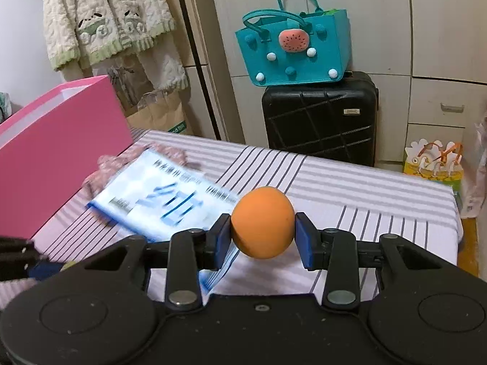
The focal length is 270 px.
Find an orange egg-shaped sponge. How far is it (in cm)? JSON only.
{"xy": [262, 221], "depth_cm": 13.0}
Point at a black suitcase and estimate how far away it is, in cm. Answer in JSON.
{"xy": [319, 115], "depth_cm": 77.4}
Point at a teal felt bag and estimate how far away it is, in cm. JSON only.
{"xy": [294, 47], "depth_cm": 69.2}
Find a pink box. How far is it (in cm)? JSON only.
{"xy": [49, 133], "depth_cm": 24.5}
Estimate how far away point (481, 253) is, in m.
0.698
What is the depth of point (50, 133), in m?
0.246
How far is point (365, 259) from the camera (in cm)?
8.5
